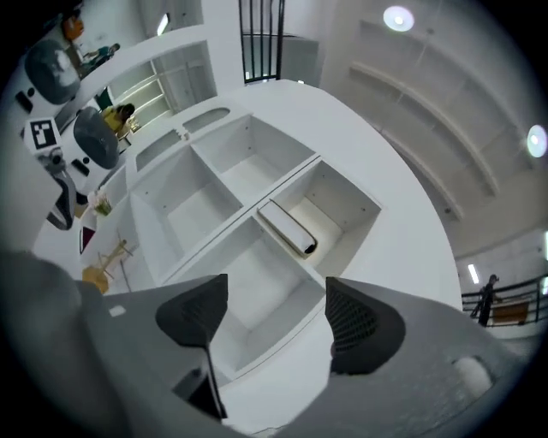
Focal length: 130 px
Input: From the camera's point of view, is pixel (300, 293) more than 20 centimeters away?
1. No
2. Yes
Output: 2
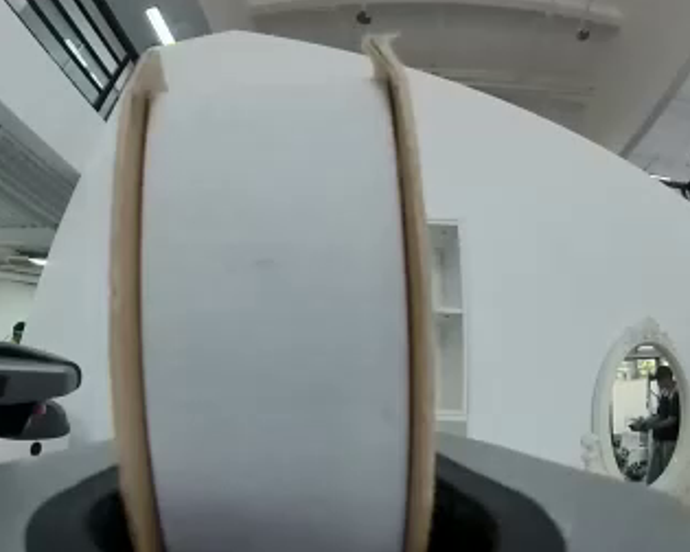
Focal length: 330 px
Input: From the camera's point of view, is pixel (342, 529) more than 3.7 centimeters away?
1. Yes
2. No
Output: 1
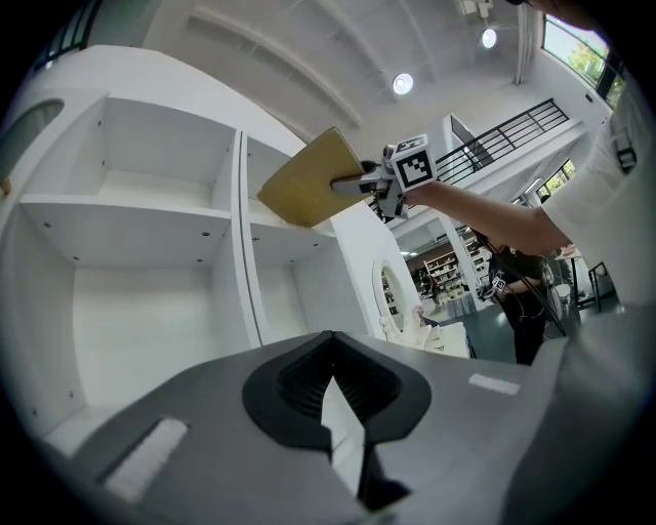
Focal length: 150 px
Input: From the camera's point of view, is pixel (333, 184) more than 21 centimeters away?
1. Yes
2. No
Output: 1
